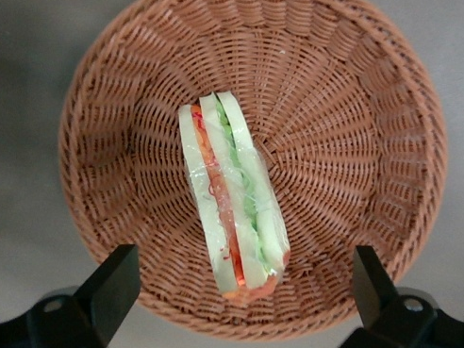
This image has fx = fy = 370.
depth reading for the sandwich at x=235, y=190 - 24.2 cm.
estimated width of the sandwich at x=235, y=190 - 5.0 cm.
